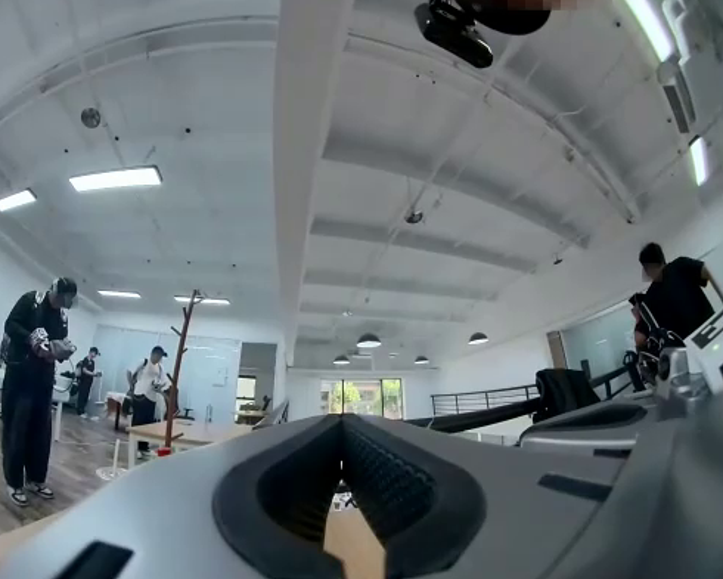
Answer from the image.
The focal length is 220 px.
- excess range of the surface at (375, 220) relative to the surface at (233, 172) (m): 1.22
